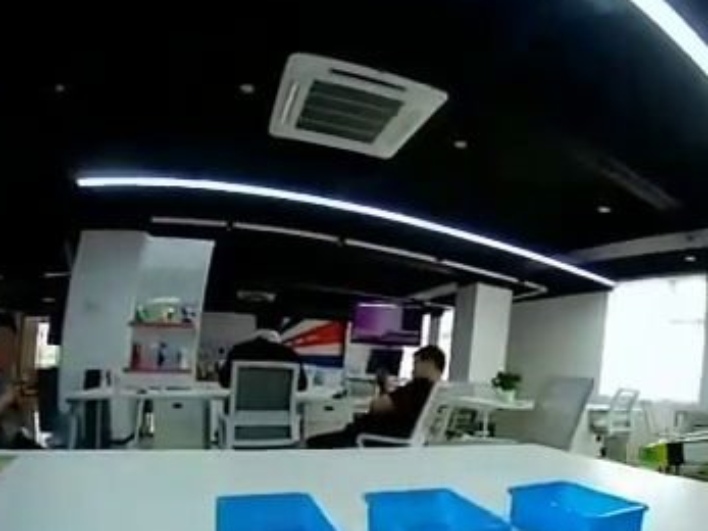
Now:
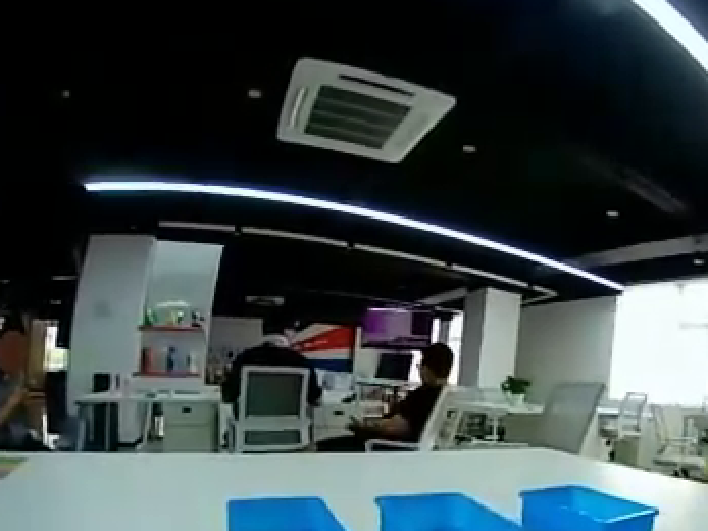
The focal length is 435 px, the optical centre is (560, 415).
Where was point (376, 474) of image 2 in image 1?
[365, 470]
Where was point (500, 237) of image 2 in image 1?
[491, 233]
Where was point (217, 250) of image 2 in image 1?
[208, 245]
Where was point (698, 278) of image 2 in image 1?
[690, 275]
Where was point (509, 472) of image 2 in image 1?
[498, 468]
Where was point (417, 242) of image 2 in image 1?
[408, 237]
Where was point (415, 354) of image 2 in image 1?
[405, 349]
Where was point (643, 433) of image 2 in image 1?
[633, 429]
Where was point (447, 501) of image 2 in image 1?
[435, 497]
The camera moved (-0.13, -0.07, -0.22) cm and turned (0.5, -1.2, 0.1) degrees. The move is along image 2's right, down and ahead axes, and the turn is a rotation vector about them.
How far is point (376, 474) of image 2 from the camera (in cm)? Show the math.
In image 1: (365, 470)
Lens distortion: too large to triangulate
Depth by eye ≈ 85.7 cm
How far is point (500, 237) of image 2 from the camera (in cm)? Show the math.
In image 1: (491, 233)
Lens distortion: too large to triangulate
Depth by eye ≈ 415.3 cm
